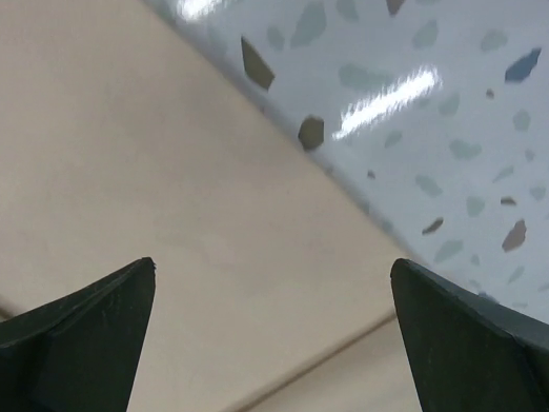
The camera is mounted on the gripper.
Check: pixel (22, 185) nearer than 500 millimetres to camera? yes
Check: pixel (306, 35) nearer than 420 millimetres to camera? yes
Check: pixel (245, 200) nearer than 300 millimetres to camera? yes
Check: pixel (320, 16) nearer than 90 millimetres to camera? no
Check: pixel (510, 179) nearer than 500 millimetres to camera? yes
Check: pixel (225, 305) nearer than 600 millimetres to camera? yes
